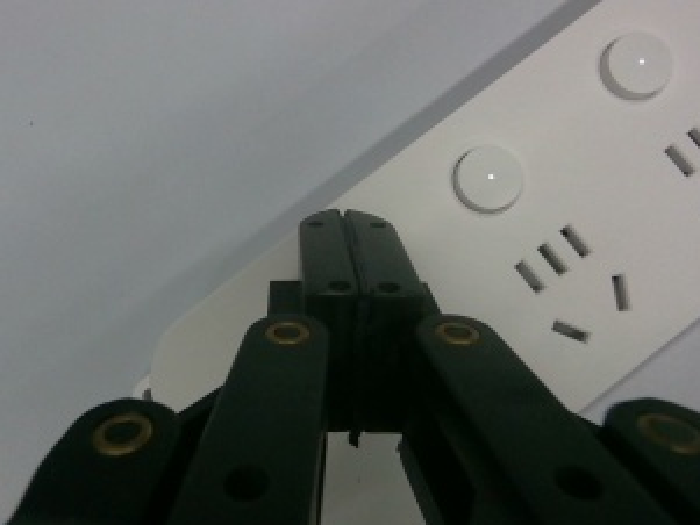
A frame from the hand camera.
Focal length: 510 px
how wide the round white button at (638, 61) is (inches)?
Around 0.6 in across.
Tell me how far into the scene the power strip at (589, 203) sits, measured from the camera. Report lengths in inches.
The power strip at (589, 203) sits about 4.3 in away.
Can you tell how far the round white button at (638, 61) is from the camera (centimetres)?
About 10.9 cm.
